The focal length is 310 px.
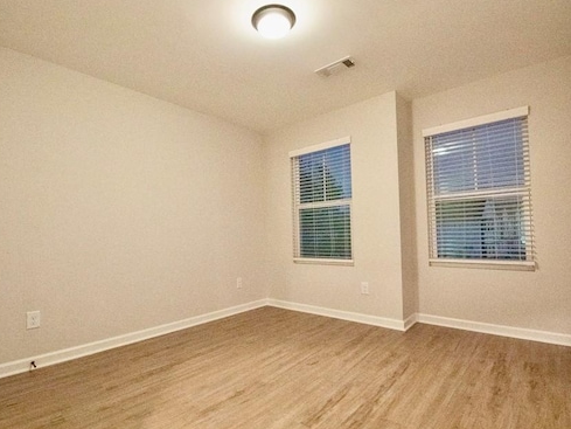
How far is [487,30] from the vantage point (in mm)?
2321

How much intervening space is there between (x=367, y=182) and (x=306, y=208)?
93 centimetres

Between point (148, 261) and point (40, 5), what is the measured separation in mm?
2074

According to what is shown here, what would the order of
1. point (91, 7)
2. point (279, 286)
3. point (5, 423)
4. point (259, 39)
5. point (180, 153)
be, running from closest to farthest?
1. point (5, 423)
2. point (91, 7)
3. point (259, 39)
4. point (180, 153)
5. point (279, 286)

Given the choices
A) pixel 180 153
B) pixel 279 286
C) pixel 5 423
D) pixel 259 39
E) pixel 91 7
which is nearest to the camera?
pixel 5 423

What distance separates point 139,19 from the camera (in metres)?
2.04

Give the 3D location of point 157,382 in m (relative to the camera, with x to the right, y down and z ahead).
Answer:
(-0.86, 1.13, 2.01)

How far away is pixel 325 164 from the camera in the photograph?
3.90 meters

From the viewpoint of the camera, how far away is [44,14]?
1961 millimetres

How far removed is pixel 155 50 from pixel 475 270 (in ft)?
11.3

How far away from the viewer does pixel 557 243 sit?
2705mm

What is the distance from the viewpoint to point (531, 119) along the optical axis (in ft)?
9.29

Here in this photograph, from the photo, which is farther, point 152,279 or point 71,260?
point 152,279

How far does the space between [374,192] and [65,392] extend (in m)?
3.08

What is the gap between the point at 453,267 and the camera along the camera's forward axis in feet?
10.4

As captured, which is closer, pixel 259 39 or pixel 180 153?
pixel 259 39

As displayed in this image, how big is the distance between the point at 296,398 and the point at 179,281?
6.18ft

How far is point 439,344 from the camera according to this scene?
2.67m

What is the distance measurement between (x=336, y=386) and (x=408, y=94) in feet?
9.48

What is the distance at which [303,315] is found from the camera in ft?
12.2

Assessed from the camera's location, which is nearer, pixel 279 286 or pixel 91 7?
pixel 91 7

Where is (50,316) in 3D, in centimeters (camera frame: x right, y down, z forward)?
(-184, 80, 233)

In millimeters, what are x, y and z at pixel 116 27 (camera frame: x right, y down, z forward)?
(-1161, -1273, 2107)
